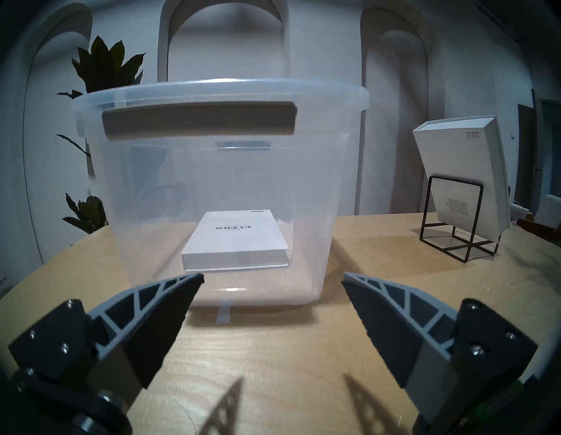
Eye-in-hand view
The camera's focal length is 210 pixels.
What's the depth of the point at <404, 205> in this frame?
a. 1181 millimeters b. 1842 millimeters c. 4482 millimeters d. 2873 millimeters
b.
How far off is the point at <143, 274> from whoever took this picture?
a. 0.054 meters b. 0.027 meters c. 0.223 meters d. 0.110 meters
c.
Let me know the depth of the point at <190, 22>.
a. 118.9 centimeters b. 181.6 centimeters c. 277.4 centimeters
a.
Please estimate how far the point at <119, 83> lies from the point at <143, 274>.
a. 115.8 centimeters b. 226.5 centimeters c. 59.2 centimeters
a.
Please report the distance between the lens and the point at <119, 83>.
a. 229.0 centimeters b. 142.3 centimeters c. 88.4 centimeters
c.
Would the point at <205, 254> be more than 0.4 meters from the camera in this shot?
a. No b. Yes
a.
